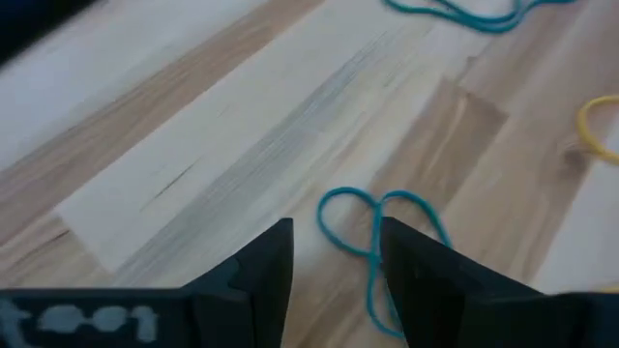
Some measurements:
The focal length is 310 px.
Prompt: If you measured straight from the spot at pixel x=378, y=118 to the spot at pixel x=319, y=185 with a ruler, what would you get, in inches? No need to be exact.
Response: 2 in

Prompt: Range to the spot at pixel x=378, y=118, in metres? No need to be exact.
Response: 0.16 m

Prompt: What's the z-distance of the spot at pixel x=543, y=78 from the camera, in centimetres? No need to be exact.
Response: 18 cm

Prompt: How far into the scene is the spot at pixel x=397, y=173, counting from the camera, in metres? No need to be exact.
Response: 0.15 m

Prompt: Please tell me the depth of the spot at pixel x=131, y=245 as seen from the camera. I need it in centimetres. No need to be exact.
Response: 13 cm

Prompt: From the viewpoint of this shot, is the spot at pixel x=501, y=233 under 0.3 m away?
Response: yep

